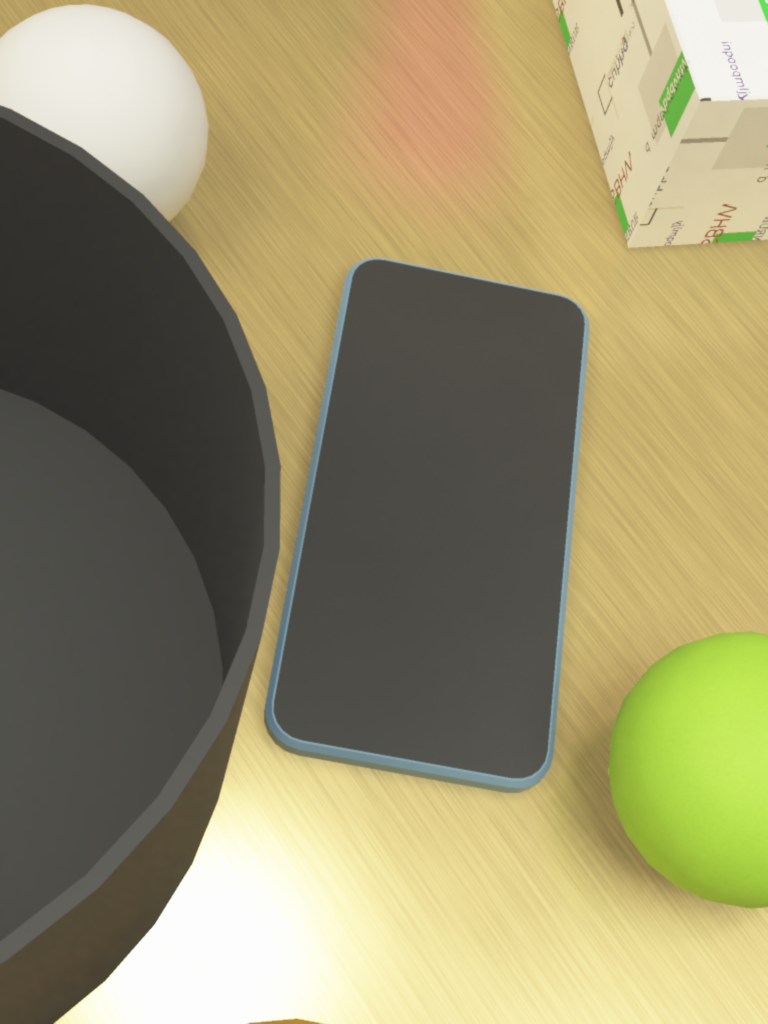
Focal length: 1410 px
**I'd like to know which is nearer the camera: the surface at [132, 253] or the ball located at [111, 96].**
The surface at [132, 253]

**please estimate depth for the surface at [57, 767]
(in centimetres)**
34.7cm

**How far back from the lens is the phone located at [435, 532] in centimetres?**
38.7cm

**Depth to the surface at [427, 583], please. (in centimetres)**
38.0cm

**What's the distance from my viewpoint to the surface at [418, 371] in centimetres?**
41.0cm

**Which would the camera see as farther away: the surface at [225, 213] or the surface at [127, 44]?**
The surface at [225, 213]

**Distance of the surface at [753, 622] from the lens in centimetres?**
39.8cm

